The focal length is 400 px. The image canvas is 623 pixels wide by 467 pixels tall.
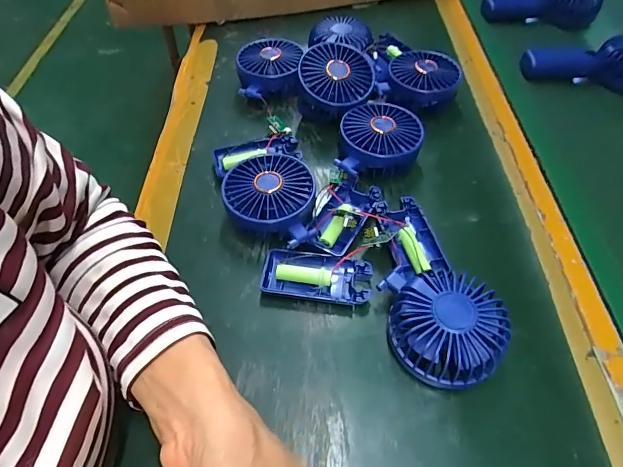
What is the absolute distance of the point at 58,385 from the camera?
0.661 ft

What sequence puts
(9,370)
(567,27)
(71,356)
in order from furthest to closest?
1. (567,27)
2. (71,356)
3. (9,370)

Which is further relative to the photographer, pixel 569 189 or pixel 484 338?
pixel 569 189

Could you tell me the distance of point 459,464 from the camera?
0.278 meters

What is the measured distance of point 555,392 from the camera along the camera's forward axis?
0.305 meters

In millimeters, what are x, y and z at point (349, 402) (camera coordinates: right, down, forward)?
(28, 126, 301)

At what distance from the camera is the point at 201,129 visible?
49.0 cm

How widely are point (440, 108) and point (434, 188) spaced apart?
11.9 centimetres

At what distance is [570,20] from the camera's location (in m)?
0.664

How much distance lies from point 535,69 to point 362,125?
0.310 meters

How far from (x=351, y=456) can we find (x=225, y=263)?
0.190 m

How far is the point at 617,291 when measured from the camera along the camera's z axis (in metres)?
0.762

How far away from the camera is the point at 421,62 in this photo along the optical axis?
1.590 ft

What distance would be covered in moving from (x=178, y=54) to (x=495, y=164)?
62.95 inches

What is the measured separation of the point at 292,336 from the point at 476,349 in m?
0.140

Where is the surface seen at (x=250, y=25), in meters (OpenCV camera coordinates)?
(-0.096, -0.328, 0.638)

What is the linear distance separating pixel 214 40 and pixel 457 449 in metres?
0.608

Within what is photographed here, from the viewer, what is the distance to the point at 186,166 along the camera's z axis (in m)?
0.452

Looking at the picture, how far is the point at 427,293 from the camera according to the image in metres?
0.307

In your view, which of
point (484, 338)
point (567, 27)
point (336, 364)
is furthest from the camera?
point (567, 27)

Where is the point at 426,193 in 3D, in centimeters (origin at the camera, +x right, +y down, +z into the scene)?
(12.3, -4.4, 43.5)

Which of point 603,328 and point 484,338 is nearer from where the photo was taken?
point 484,338

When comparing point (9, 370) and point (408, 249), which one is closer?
point (9, 370)
